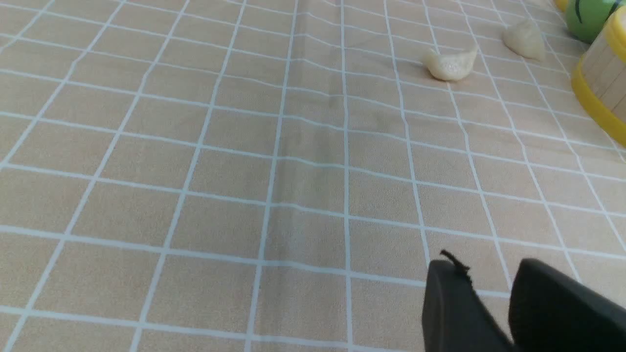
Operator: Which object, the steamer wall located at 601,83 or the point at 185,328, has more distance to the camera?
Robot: steamer wall located at 601,83
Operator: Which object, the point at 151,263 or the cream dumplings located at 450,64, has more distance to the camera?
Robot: cream dumplings located at 450,64
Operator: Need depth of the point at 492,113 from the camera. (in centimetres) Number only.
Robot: 37.4
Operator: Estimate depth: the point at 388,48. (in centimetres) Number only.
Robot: 41.2
